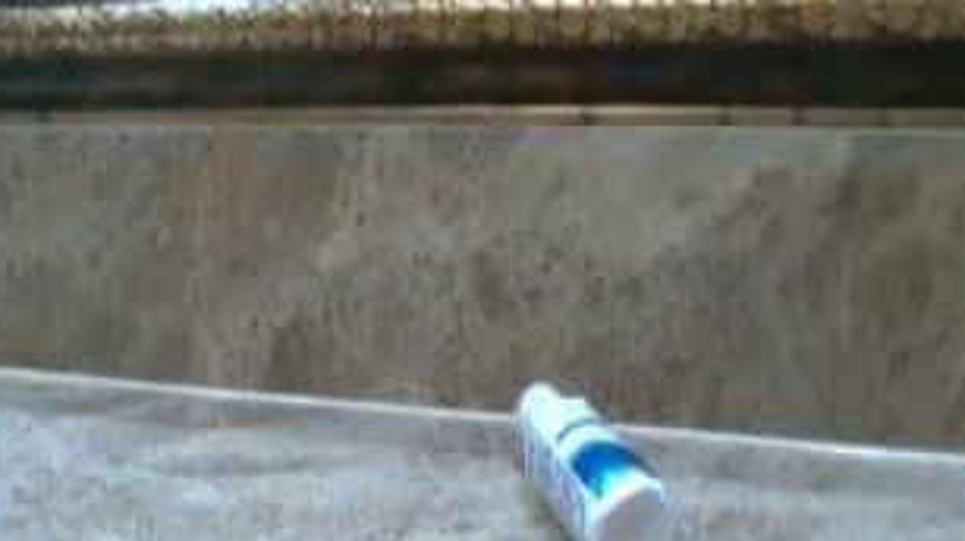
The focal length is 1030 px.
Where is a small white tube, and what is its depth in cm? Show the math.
Position in the image: (595, 485)
Endpoints: (553, 515), (635, 457)
Apparent size = √((635 − 553)² + (515 − 457)²) = 100 px
Real size ≈ 4.2 cm
Distance from the camera = focal length × real size ÷ apparent size = 1030 × 4.2 ÷ 100 = 43.3 cm
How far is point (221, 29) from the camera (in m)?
0.58
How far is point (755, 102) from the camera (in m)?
0.51
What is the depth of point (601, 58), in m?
0.53
